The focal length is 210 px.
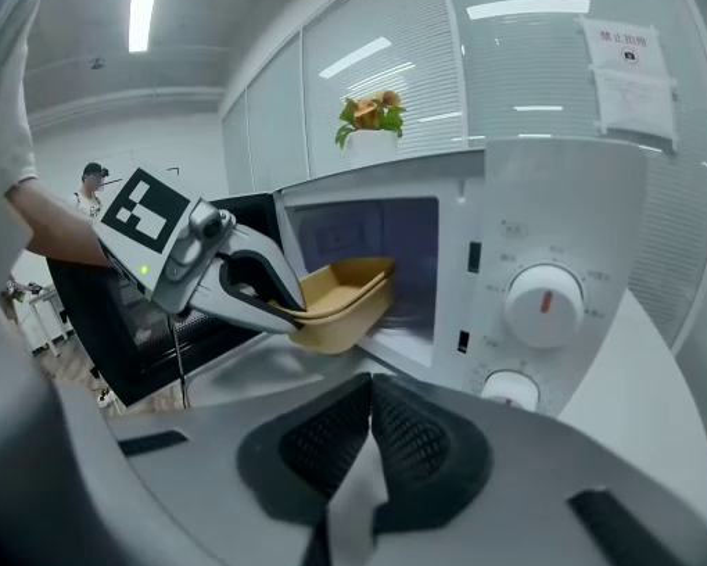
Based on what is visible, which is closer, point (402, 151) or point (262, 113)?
point (402, 151)

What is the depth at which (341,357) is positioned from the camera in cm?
31.2

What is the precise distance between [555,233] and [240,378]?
0.38 m

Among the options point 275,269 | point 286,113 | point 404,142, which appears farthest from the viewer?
point 286,113

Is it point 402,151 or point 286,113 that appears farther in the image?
point 286,113

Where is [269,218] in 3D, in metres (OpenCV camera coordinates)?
(-0.144, -0.107, 0.336)

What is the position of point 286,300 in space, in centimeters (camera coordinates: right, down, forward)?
(-6.7, 1.7, 20.4)

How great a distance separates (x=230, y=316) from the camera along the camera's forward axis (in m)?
0.17

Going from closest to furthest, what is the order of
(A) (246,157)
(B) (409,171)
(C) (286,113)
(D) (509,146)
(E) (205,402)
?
(D) (509,146) < (B) (409,171) < (E) (205,402) < (C) (286,113) < (A) (246,157)

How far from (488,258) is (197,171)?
3646mm

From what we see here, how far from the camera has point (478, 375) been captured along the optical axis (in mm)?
133

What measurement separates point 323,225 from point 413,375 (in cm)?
32.7

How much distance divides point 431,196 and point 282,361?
0.31 metres

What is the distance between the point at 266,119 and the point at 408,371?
2.27 meters

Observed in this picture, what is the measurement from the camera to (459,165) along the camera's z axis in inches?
4.64

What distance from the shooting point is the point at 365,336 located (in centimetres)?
28.7

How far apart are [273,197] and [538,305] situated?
37.1 centimetres

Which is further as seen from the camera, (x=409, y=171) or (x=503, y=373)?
(x=409, y=171)

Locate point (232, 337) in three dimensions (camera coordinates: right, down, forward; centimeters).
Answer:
(-22.0, 10.0, 35.2)

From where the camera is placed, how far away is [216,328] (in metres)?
0.34

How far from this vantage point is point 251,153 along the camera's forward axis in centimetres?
194.0

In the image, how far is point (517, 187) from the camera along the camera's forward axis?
0.253 ft

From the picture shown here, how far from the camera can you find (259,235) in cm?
20.8
